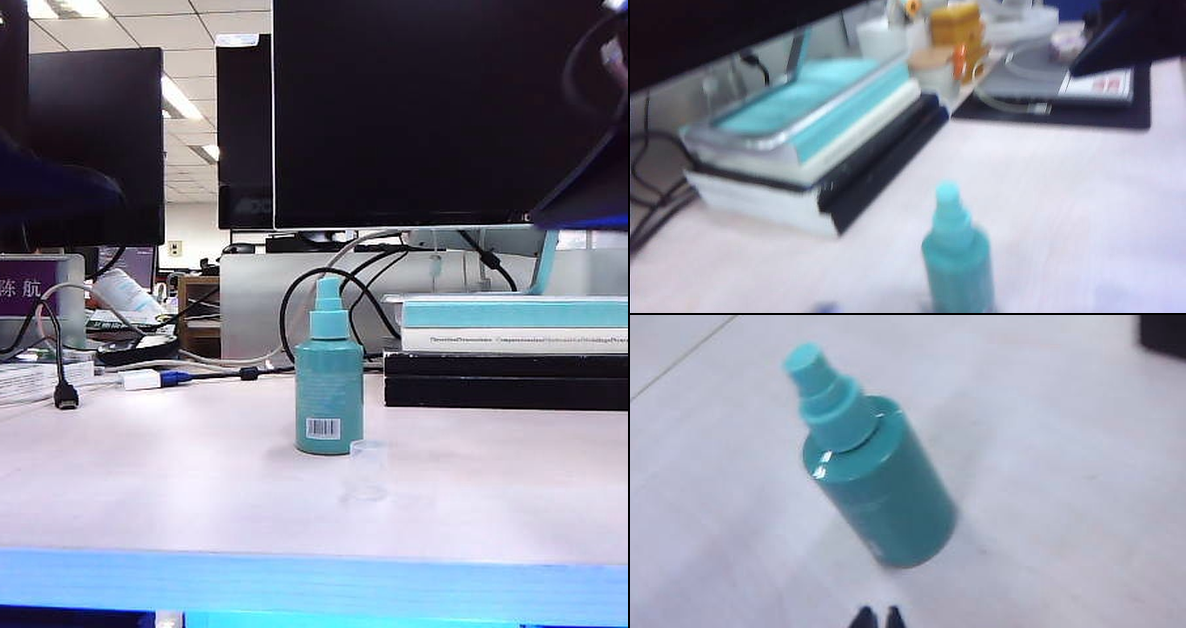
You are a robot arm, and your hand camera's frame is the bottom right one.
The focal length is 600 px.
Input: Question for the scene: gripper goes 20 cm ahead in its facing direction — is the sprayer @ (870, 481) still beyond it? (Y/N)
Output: N.
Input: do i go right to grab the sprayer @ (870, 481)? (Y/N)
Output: N.
